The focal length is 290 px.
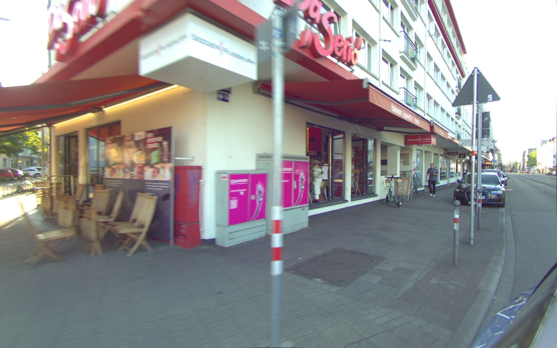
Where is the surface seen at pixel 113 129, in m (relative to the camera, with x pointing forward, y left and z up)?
(8.34, 4.68, 1.16)

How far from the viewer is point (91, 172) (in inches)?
383

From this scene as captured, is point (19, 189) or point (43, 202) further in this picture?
point (19, 189)

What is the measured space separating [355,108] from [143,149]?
5.66 meters

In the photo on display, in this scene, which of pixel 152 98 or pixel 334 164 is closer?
pixel 152 98

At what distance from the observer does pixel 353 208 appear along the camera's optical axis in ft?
34.2

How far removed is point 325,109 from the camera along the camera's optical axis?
8.72 metres

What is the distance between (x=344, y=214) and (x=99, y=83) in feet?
23.8

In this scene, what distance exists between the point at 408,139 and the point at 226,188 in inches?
516

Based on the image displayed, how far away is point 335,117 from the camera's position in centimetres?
923

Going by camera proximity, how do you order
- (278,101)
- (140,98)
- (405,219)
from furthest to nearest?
(405,219) → (140,98) → (278,101)

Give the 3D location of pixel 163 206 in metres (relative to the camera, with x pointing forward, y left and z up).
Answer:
(5.54, 2.14, -0.66)

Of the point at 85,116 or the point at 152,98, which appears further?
the point at 85,116

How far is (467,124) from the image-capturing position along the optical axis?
38819 millimetres

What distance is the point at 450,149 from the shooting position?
2779 cm

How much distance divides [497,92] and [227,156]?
5.46 m

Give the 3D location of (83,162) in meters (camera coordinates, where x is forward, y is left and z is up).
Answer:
(9.54, 6.32, 0.26)

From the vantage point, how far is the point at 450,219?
8.45 meters

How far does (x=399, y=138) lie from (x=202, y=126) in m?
11.9

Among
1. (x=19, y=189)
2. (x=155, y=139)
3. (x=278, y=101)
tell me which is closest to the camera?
(x=278, y=101)

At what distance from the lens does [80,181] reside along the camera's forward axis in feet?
31.8

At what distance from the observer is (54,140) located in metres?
11.6

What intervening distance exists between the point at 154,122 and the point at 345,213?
6.26 m
